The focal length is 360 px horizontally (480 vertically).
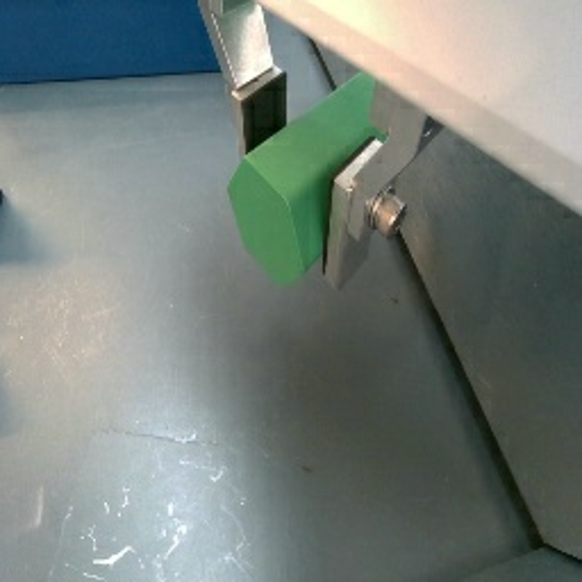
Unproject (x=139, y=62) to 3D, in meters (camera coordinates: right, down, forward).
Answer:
(-0.122, -0.144, 0.296)

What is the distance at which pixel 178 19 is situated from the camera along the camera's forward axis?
0.921ft

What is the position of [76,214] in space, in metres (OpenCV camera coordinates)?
(-0.135, -0.037, 0.229)

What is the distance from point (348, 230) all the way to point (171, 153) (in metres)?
0.18

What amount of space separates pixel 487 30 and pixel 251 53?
97 millimetres

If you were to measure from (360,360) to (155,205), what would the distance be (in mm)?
152

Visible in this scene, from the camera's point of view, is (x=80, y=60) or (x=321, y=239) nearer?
(x=321, y=239)

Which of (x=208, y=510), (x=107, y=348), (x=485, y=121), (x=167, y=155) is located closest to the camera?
(x=485, y=121)

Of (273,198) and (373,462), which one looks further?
(373,462)

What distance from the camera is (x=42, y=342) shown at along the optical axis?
187 millimetres

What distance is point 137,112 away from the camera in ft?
0.92

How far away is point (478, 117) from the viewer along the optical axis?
6.3 centimetres

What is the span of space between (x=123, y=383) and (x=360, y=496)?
0.12 metres

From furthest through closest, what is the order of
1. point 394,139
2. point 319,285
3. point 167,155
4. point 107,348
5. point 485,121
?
point 167,155 > point 319,285 > point 107,348 > point 394,139 > point 485,121

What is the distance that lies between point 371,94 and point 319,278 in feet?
0.29

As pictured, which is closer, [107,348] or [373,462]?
[373,462]

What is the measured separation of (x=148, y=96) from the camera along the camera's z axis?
0.29 metres

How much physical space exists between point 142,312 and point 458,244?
0.18 metres

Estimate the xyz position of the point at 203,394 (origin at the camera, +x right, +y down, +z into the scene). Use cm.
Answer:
(-4.1, 3.9, 17.9)

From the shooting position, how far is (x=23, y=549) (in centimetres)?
14.6

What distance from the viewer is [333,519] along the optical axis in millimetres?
156

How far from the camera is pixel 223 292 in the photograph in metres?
0.21

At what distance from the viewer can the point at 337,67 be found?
299 millimetres
